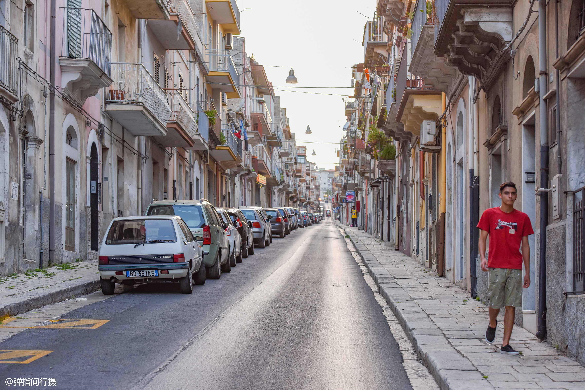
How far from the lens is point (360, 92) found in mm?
58938

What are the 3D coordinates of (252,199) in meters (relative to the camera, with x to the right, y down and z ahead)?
(-3.49, 0.37, 63.00)

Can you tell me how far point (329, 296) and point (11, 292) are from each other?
5.34 m

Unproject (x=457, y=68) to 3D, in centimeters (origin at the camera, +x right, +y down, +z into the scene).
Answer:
(336, -257, 1461)

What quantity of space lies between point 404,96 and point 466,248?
5540mm

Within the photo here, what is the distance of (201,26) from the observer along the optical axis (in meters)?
34.6

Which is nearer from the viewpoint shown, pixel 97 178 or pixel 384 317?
pixel 384 317

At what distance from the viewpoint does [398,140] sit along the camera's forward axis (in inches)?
1028

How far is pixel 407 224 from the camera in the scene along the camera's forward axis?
25.1 m

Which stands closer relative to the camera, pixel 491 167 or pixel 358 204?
pixel 491 167

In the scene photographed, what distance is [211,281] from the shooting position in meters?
15.5

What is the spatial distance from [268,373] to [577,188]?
142 inches

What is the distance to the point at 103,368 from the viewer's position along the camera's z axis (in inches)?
259

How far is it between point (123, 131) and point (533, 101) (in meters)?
16.1

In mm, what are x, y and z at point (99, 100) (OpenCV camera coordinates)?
(-5321, -2622, 19797)

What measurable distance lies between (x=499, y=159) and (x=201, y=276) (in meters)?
6.45

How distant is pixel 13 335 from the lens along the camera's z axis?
328 inches

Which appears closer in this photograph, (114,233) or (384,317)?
(384,317)

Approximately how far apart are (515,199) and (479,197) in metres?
4.17

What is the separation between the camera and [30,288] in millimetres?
11734

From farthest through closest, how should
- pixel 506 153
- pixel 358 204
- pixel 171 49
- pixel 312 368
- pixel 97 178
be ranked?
pixel 358 204 → pixel 171 49 → pixel 97 178 → pixel 506 153 → pixel 312 368

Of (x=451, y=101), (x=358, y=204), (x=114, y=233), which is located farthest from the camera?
(x=358, y=204)

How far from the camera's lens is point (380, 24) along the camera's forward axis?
36.7 metres
